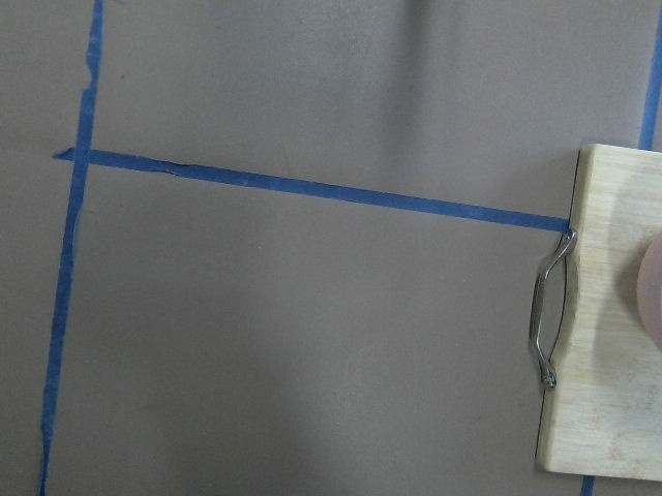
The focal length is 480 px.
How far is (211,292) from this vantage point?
0.340m

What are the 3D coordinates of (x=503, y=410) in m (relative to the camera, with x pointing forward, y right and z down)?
(0.357, 0.128, 0.123)

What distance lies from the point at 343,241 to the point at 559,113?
183 millimetres

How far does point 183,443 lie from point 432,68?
324mm

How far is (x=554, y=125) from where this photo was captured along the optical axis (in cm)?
35.0

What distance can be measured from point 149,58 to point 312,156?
13.1 centimetres

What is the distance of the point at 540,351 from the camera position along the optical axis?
1.160 feet

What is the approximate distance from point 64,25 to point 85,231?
0.142 meters

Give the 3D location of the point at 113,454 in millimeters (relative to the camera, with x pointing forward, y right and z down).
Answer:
(341, -157, 149)

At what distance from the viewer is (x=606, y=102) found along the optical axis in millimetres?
352

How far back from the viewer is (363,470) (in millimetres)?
353

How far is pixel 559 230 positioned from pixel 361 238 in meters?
0.147

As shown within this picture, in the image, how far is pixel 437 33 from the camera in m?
0.342

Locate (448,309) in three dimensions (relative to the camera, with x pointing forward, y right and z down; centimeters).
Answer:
(35.1, 8.5, 4.6)

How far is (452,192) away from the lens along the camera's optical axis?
0.347m

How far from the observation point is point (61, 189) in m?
0.331

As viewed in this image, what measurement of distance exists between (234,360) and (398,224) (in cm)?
15.3

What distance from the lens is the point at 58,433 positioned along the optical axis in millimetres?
338
